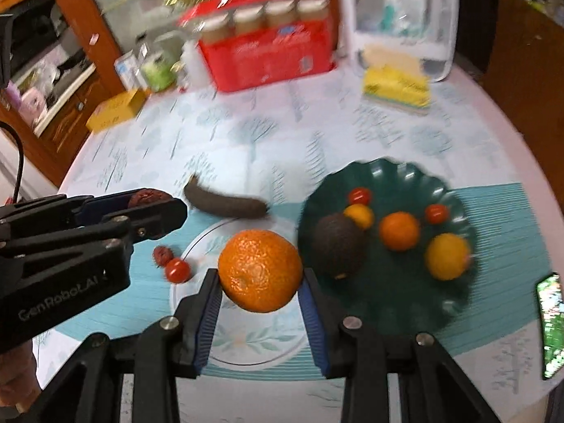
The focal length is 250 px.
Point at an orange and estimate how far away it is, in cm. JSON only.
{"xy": [259, 267], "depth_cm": 10.3}
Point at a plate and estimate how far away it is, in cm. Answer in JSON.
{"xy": [394, 293], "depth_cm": 24.0}
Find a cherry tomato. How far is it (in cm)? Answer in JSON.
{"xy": [177, 271], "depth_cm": 29.6}
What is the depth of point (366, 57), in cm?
38.8
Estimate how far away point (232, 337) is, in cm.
26.1
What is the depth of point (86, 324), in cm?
29.8
